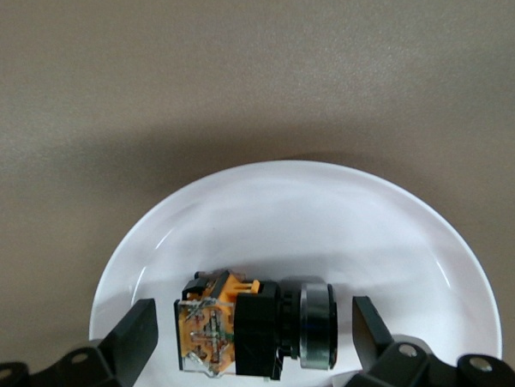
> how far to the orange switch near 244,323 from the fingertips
2.9 cm
